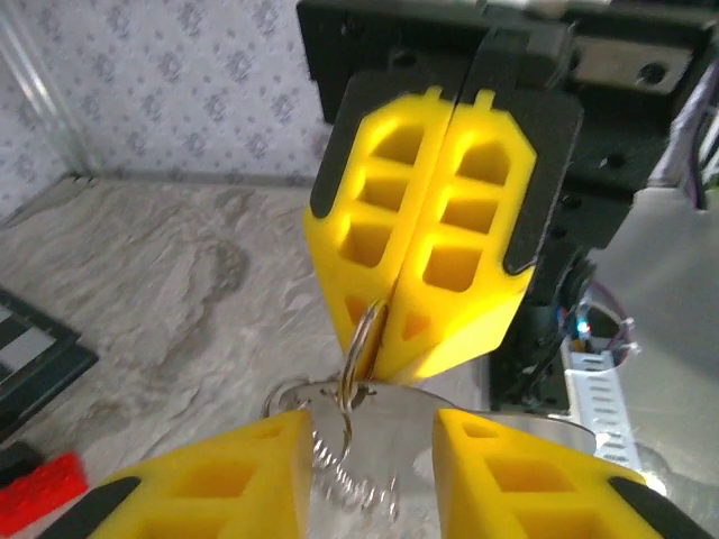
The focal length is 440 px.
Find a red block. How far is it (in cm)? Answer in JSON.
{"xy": [58, 482], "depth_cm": 35.6}
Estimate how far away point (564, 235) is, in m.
0.14
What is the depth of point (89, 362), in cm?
46.0
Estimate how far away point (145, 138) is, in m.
0.78
